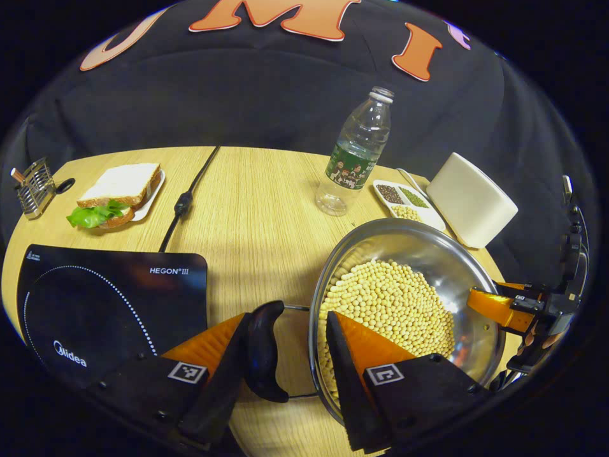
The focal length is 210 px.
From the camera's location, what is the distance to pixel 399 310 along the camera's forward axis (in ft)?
0.62

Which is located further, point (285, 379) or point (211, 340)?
point (285, 379)

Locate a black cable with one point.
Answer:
(188,197)

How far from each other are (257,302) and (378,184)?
1.224 feet

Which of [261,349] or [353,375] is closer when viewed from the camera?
[353,375]

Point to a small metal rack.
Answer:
(35,187)

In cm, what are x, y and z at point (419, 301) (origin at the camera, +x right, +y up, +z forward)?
(14.5, -10.1, 20.6)

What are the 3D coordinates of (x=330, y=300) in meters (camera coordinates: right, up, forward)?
(0.024, -0.073, 0.168)

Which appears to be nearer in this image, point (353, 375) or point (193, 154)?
point (353, 375)

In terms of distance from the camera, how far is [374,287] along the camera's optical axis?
20.2cm

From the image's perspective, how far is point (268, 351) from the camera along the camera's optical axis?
0.09m

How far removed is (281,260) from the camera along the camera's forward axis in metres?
0.23

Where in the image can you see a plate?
(149,202)

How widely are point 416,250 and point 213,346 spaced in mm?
244

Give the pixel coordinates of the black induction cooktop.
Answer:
(105,299)

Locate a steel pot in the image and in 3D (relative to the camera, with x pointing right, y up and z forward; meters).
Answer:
[455,261], at (0.209, -0.049, 0.216)

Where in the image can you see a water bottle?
(357, 152)

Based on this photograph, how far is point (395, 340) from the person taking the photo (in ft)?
0.53

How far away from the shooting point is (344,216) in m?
0.32

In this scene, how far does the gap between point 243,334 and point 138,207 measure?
8.80 inches

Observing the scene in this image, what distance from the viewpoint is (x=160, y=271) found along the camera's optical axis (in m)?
0.13

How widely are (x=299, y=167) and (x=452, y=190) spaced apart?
14.70 inches

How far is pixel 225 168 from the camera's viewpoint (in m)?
0.34
